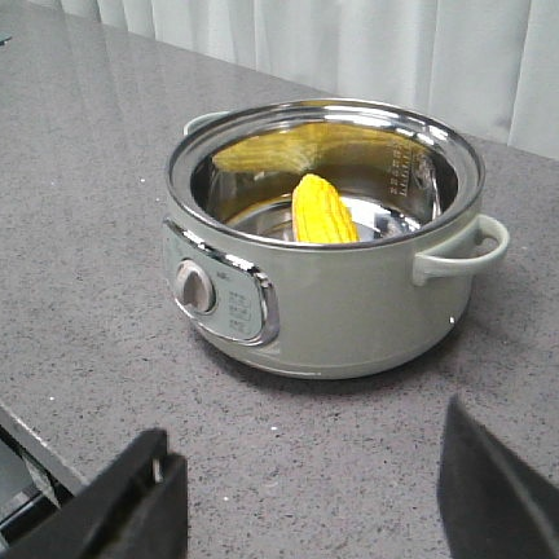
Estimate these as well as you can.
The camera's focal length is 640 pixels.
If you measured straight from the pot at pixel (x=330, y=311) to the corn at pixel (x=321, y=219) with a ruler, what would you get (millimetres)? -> 104 millimetres.
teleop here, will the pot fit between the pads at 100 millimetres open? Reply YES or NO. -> NO.
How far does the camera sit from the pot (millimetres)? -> 416 millimetres.
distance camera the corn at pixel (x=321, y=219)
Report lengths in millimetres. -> 494 millimetres.
